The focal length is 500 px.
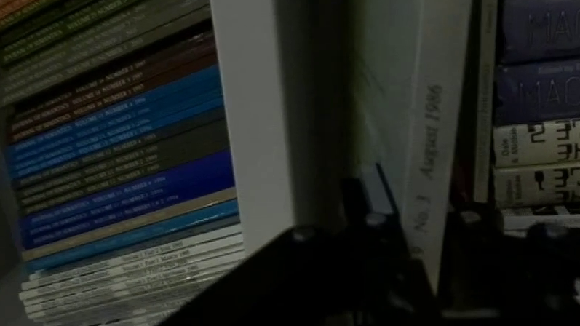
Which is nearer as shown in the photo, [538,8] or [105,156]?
[538,8]

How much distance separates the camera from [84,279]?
398mm

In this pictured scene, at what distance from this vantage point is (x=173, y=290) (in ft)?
1.272

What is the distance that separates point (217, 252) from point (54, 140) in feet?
0.480

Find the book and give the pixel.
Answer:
(438,94)

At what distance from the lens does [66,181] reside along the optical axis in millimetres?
378

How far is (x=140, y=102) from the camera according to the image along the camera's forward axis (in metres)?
0.341

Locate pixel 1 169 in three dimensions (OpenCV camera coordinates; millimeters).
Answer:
(-328, 6, 577)

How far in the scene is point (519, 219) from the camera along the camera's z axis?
1.070 ft

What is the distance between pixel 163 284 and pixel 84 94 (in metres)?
0.152

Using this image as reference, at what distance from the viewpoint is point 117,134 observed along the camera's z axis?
0.354 m

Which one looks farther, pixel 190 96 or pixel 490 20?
pixel 190 96

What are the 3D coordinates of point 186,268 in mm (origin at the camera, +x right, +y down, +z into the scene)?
(-76, 77, 372)

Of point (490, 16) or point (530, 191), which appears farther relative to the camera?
point (530, 191)

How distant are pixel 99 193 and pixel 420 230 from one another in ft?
0.992

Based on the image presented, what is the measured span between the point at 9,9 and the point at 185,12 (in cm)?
13.5

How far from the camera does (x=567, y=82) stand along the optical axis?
0.959 ft

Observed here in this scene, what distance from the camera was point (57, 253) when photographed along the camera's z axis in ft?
1.307
